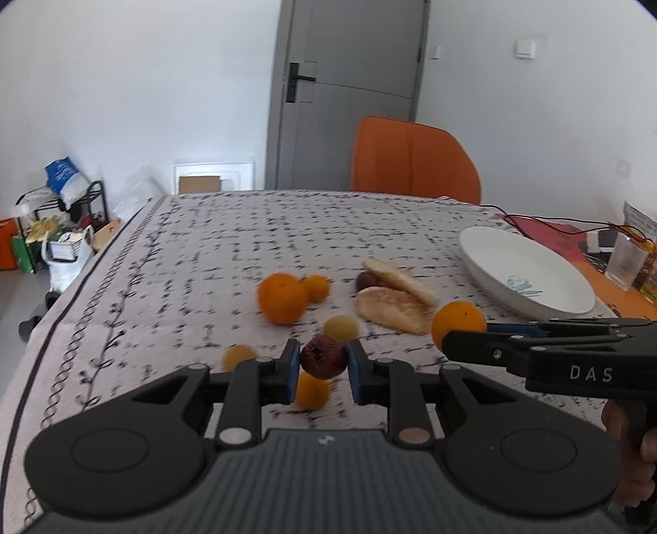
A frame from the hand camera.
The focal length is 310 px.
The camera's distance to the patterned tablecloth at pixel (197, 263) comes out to 0.31 m.
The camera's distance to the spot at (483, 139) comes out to 1.18 m.
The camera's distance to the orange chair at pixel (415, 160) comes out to 0.88 m.
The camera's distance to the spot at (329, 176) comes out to 1.79 m.
